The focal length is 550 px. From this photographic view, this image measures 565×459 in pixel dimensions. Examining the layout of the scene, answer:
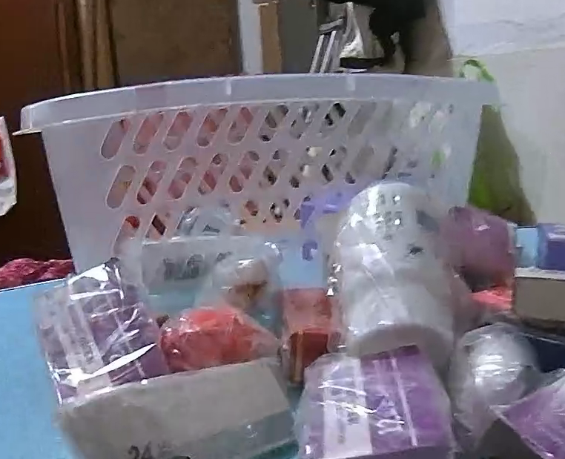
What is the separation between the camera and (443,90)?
0.30 m

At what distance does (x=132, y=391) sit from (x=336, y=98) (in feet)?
0.61

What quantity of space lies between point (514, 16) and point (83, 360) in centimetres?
114.8

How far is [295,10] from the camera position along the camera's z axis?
107.67 inches

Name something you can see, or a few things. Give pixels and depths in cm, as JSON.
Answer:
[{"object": "purple box", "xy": [376, 445], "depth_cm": 12.7}, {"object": "white lattice basket", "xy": [261, 148], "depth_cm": 29.5}, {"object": "white wrapped bottle", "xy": [387, 274], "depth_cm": 19.0}]

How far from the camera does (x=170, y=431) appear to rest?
15.8cm

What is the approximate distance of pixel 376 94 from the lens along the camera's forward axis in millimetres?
289

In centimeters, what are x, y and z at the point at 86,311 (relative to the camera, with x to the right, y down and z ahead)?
(-7.5, 2.9, 20.1)

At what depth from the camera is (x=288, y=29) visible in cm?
284.1

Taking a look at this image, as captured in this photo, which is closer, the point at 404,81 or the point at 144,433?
the point at 144,433

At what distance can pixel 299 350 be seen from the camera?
0.21 meters

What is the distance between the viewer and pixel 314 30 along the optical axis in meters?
2.48

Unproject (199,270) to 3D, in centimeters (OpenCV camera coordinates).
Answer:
(-4.7, 2.2, 30.9)

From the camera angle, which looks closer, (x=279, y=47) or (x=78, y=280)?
(x=78, y=280)

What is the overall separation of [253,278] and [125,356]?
0.08 m

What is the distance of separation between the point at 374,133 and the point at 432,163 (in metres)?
0.04

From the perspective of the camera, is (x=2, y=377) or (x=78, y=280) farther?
(x=2, y=377)

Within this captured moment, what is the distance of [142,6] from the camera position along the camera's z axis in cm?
271.7
